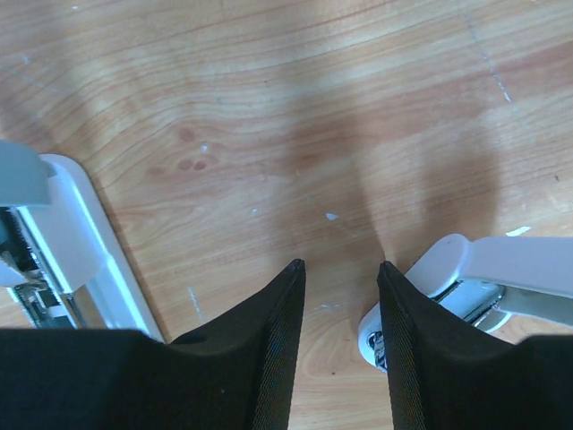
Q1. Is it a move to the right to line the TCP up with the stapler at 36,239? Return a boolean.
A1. False

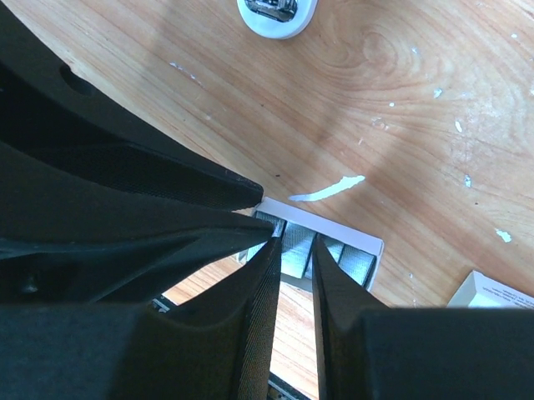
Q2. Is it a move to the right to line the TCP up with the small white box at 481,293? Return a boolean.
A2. True

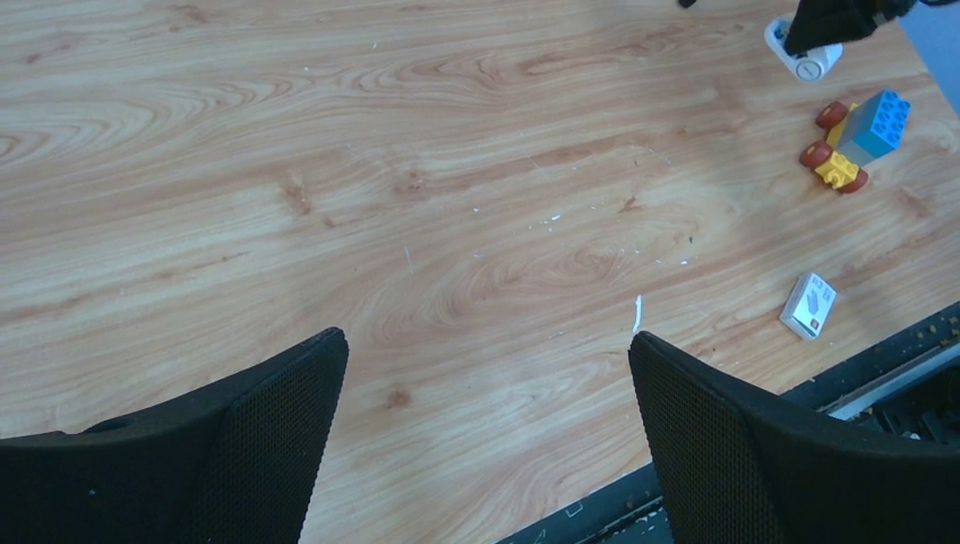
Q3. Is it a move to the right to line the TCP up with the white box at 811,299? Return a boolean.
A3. True

